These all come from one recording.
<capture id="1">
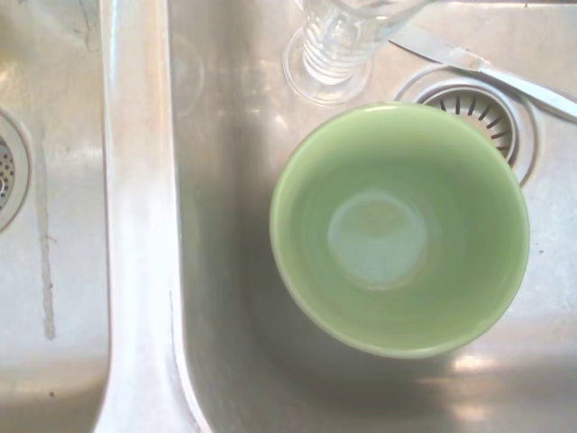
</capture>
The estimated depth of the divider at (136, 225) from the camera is 9 inches.
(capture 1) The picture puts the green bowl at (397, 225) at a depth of 16 inches.
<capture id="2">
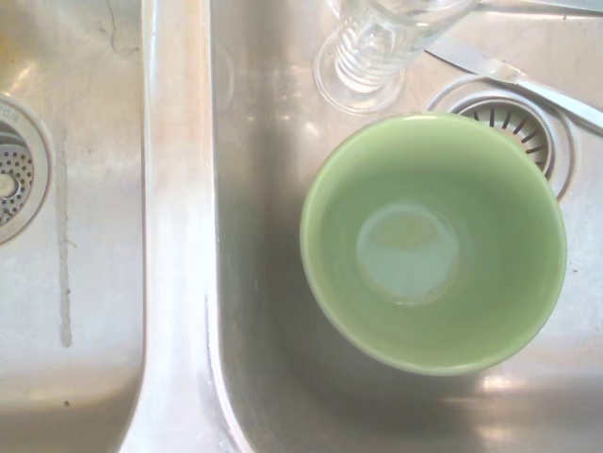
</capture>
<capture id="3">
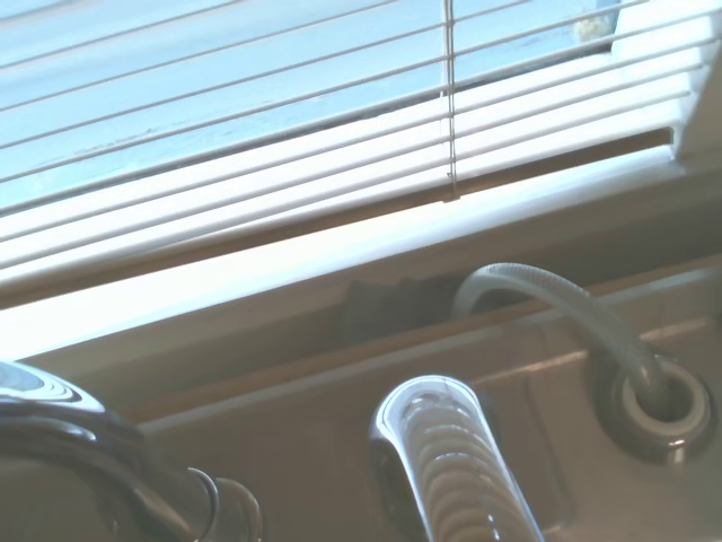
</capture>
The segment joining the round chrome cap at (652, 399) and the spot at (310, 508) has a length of 6 inches.
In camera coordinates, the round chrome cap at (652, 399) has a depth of 12 inches.
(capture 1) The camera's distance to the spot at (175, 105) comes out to 9 inches.
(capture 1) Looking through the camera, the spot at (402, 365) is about 16 inches away.
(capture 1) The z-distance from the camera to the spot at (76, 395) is 16 inches.
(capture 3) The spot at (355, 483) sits 12 inches from the camera.
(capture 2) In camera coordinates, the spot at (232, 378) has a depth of 9 inches.
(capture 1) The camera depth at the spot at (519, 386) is 15 inches.
